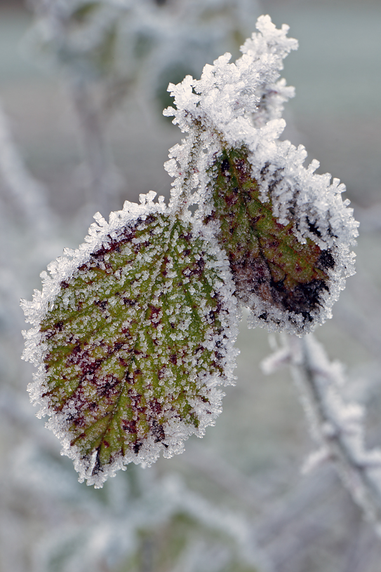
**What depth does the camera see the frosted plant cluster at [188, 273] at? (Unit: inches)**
4.0 inches

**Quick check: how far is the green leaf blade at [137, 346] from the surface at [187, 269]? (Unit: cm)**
1.3 centimetres

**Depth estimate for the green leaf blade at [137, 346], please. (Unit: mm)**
103 millimetres

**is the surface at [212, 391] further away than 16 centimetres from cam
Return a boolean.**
false

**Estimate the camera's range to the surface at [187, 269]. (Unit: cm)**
10.3 centimetres

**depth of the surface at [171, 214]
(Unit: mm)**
104 millimetres

